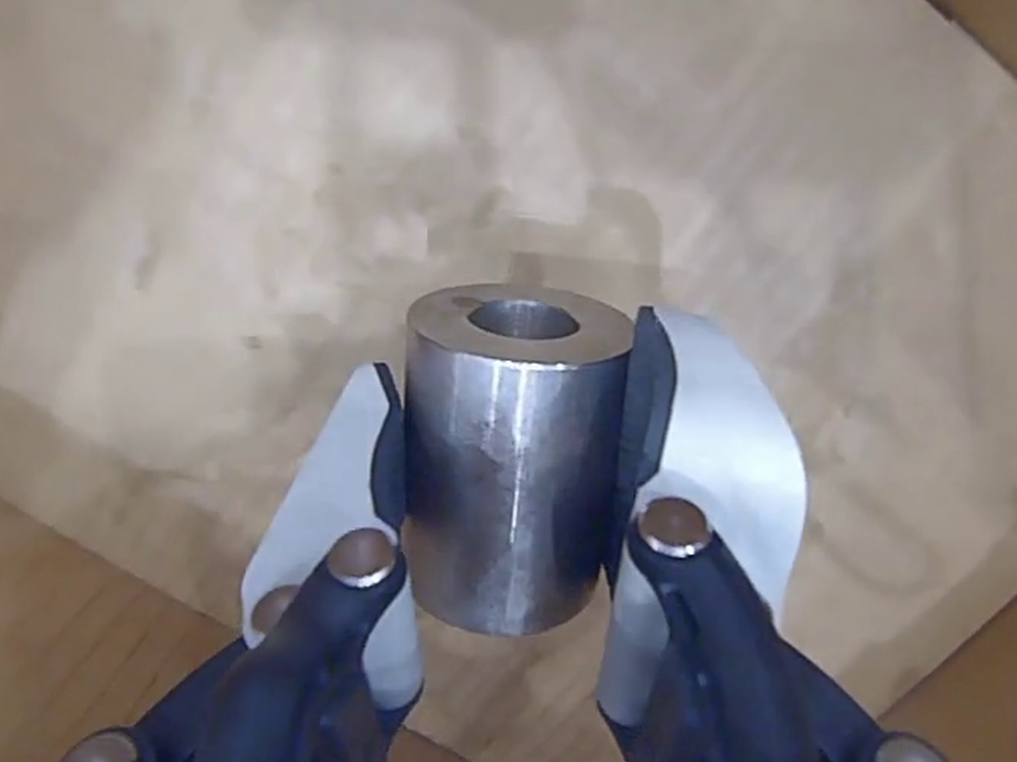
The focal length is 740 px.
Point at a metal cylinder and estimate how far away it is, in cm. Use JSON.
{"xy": [517, 377], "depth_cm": 10.7}
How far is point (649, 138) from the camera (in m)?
0.193
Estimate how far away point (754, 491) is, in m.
0.101
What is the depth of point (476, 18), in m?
0.186
